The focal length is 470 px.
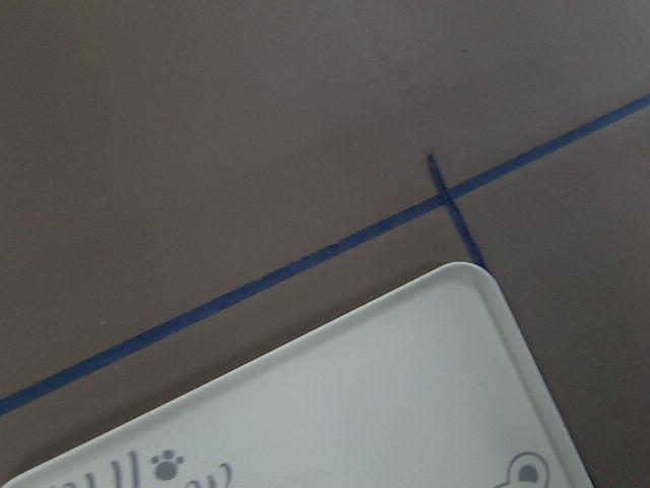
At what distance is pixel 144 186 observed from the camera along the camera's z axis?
0.352 metres

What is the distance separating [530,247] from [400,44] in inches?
8.14

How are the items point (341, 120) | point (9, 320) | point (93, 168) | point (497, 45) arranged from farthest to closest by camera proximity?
1. point (497, 45)
2. point (341, 120)
3. point (93, 168)
4. point (9, 320)

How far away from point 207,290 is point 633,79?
1.429ft

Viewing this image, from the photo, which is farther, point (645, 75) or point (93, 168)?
point (645, 75)

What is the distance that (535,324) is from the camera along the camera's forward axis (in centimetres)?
38.6

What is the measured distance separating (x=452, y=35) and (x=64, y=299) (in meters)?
0.382

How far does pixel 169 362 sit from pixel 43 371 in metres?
0.082

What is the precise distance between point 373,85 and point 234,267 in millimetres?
192

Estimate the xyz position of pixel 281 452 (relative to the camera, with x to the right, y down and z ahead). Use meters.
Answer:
(-0.031, 0.146, 0.334)

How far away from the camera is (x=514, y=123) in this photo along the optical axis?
416mm

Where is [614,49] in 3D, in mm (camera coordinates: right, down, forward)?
(277, -189, 449)

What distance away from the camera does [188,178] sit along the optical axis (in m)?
0.358

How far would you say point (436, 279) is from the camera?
37.3 cm

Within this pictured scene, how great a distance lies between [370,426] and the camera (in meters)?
0.347

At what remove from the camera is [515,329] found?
373mm

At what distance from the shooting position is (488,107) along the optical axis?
1.358ft

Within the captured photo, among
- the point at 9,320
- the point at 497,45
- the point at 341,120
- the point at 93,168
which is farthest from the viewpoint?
the point at 497,45

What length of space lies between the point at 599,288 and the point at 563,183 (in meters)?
0.095

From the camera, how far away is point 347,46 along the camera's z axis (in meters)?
0.401

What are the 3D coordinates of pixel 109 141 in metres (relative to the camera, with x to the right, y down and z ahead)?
(-0.162, -0.078, 0.353)

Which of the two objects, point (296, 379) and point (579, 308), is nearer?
point (296, 379)
